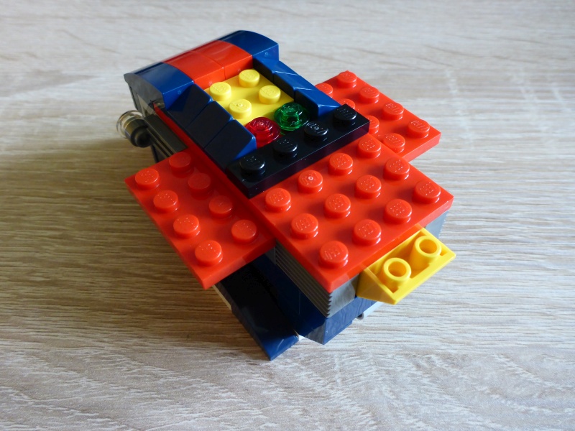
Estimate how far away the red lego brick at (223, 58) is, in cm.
11.9
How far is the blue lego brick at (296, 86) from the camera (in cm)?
10.9
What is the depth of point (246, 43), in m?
0.12
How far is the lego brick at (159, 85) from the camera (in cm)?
11.2
